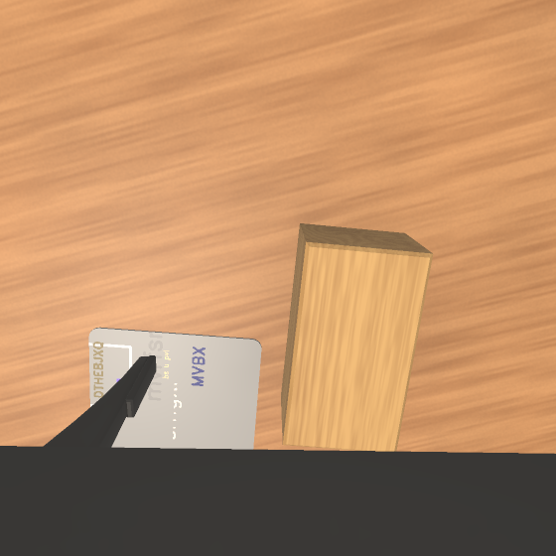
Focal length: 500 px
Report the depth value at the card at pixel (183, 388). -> approximately 6.4in
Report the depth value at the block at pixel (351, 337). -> approximately 5.0in
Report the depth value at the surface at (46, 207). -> approximately 5.8in
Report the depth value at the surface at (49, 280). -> approximately 6.0in
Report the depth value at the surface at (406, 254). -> approximately 4.8in
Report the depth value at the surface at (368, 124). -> approximately 5.6in
